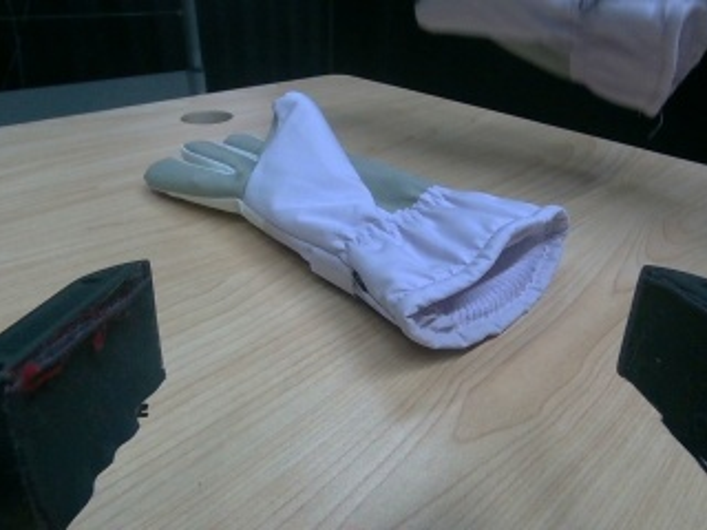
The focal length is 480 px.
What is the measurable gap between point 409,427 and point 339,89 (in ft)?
1.633

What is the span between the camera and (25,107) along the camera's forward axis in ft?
3.591

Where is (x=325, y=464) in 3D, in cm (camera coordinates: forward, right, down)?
(14.9, -0.9, 6.2)

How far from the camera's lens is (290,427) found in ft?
0.525

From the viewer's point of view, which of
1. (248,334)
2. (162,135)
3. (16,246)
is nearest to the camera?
(248,334)

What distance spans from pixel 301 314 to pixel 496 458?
9.8 centimetres

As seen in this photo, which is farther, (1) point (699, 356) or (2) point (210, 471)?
(2) point (210, 471)

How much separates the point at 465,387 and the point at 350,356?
0.148ft

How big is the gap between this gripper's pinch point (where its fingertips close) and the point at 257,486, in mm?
74

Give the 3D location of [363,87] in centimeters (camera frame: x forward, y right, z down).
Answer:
(59.9, 1.2, -22.2)

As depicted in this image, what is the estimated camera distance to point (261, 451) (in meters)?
0.151

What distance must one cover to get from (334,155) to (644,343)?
0.193 meters

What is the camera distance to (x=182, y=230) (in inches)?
10.69

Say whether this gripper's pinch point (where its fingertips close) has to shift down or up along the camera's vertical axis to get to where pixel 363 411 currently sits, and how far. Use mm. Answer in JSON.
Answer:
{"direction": "down", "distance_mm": 43}

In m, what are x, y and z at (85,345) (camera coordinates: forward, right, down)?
(0.067, -0.038, 0.011)

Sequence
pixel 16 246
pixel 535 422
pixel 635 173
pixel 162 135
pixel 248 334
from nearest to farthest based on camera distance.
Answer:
pixel 535 422 → pixel 248 334 → pixel 16 246 → pixel 635 173 → pixel 162 135

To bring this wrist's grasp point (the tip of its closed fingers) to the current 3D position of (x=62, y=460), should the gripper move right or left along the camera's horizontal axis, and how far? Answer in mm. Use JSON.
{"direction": "left", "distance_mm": 46}

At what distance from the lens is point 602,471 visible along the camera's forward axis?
15.0cm

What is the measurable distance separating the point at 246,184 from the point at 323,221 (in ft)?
0.217

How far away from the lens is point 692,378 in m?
0.076

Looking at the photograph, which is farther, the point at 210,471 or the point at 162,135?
the point at 162,135

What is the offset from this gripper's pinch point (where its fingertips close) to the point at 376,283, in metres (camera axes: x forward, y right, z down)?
(0.069, 0.001, 0.000)

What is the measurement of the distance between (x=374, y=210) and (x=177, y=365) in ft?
0.351

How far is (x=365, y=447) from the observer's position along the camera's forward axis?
15.4 centimetres

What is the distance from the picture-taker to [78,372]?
0.066 metres

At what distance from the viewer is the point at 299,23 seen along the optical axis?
1.459 metres

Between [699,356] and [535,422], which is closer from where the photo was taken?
[699,356]
